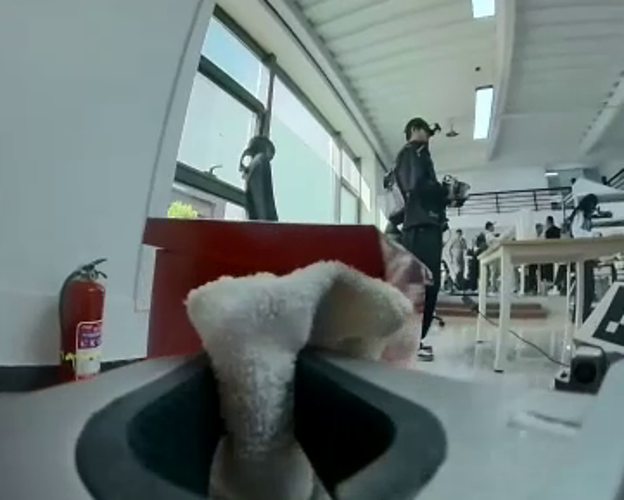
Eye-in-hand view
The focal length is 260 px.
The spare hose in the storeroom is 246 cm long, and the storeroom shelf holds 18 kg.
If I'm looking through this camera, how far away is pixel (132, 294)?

~0.87 metres

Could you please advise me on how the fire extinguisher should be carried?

Upright, by its top handle.

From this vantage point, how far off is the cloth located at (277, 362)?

~0.10 metres

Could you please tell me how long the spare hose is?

The spare hose is 246 cm long.

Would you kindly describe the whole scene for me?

A gripper in the foreground holds a fuzzy, whitish cloth in front of a red box-like object. A red fire extinguisher stands by the wall on the left, and a person in dark clothes and a cap stands near the windows. Farther back on the right are a light-coloured table and several more people.

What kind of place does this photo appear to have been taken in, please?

It appears to be a bright, spacious indoor workspace with white walls and large windows.

